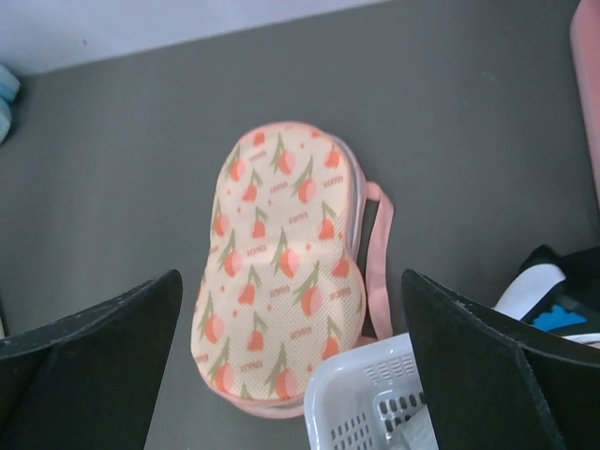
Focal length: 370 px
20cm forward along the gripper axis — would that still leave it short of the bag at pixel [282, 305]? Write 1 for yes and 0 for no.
0
